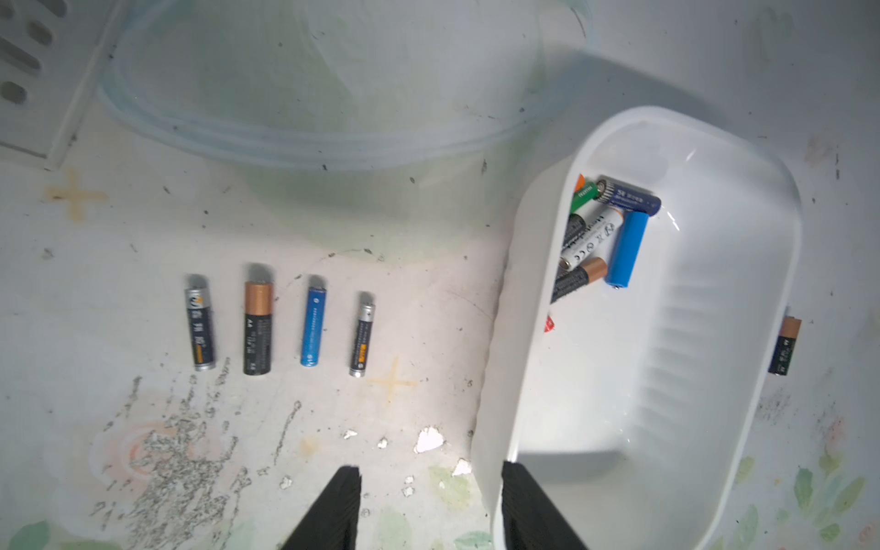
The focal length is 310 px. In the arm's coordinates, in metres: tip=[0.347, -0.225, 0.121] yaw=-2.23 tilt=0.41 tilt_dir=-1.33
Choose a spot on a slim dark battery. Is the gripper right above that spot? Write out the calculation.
Slim dark battery: at (258, 291)
Where the gripper would land: (388, 348)
Offset right in the picture ≈ -0.070 m
Offset up in the picture ≈ 0.040 m
Picture right, in the arm's axes = (cos(yaw), sin(yaw)) = (cos(-2.23), sin(-2.23)) = (-0.612, -0.790)
Picture up, in the arm's axes = (-sin(yaw), cos(yaw)) = (0.790, -0.612)
Move = offset right × picture right + offset up × picture up = -0.070 × (-0.612, -0.790) + 0.040 × (0.790, -0.612) = (0.074, 0.031) m
Target = tip + move = (0.347, -0.225) + (0.074, 0.031) = (0.421, -0.194) m
Distance to move = √(0.074² + 0.031²) = 0.080 m
Lined up (within 0.02 m)? 0.080 ≥ 0.02, so no
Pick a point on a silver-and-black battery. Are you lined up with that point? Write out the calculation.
Silver-and-black battery: at (365, 316)
Where the gripper would land: (388, 348)
Offset right in the picture ≈ -0.014 m
Offset up in the picture ≈ 0.022 m
Picture right, in the arm's axes = (cos(yaw), sin(yaw)) = (cos(-2.23), sin(-2.23)) = (-0.612, -0.790)
Picture up, in the arm's axes = (-sin(yaw), cos(yaw)) = (0.790, -0.612)
Move = offset right × picture right + offset up × picture up = -0.014 × (-0.612, -0.790) + 0.022 × (0.790, -0.612) = (0.026, -0.002) m
Target = tip + move = (0.347, -0.225) + (0.026, -0.002) = (0.373, -0.227) m
Distance to move = √(0.026² + (-0.002)²) = 0.026 m
Lined up (within 0.02 m)? 0.026 ≥ 0.02, so no
